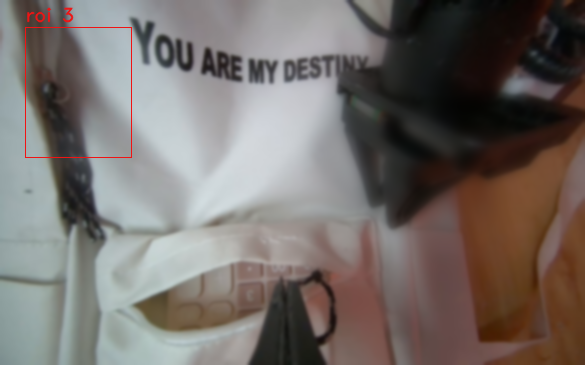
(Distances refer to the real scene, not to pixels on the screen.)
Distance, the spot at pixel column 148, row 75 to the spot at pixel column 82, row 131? 5.6 cm.
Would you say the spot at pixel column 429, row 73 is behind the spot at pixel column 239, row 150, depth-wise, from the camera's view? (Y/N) N.
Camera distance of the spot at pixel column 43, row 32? 12.4 cm.
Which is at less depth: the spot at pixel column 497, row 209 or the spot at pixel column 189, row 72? The spot at pixel column 189, row 72.
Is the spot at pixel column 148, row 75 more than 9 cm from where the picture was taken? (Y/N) Y.
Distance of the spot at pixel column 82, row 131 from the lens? 13.7 cm.
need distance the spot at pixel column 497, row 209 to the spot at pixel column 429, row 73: 20.4 cm.
